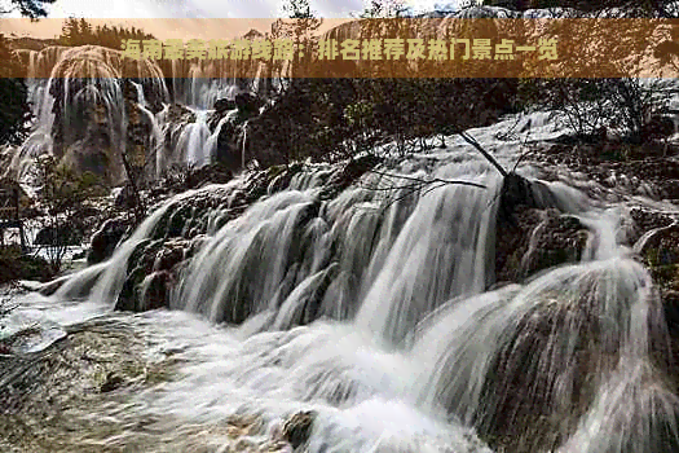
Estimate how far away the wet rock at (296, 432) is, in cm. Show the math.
Endpoints: (298, 412), (298, 447)
Real span ≈ 26.7 cm
Span in pixels = 447 - 412 = 35 px
Focal length ≈ 540 px
Depth = focal length × real span / span in pixels = 540 × 26.7 / 35 = 411.9 cm
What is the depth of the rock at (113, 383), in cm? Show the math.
Endpoints: (115, 372), (103, 392)
Real span ≈ 24.4 cm
Span in pixels = √((115 - 103)² + (392 - 372)²) = 23 px
Depth = focal length × real span / span in pixels = 540 × 24.4 / 23 = 572.9 cm
